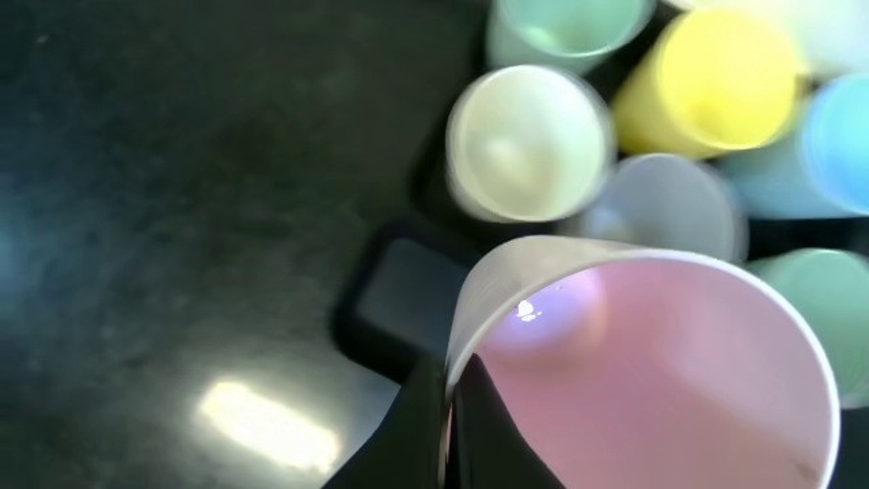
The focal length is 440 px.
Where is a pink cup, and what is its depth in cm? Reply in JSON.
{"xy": [653, 357], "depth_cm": 11.7}
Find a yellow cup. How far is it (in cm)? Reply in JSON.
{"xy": [710, 94], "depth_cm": 22.0}
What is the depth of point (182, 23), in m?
0.290
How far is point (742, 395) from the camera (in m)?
0.097
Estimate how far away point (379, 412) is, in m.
0.076
